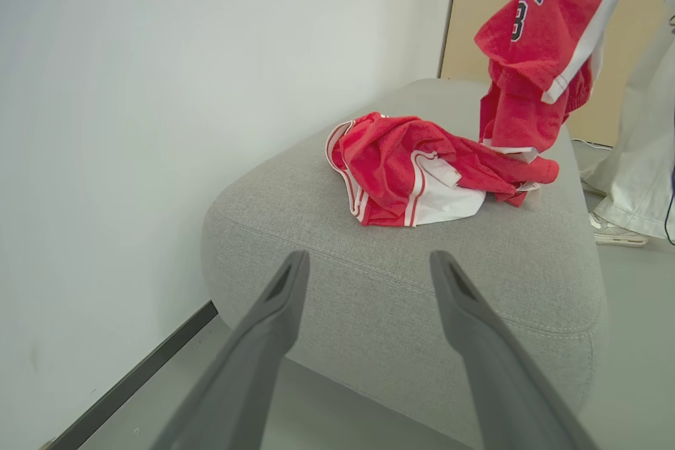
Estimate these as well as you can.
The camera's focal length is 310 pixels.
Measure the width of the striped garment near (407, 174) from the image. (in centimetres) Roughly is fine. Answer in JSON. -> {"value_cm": 11}
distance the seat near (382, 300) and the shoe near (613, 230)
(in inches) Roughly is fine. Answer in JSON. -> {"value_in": 39}
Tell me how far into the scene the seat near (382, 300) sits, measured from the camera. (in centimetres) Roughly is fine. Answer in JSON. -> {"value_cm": 36}
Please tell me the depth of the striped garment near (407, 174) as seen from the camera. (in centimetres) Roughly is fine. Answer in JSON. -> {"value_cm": 35}
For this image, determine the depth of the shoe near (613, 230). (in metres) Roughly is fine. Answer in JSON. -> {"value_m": 0.98}
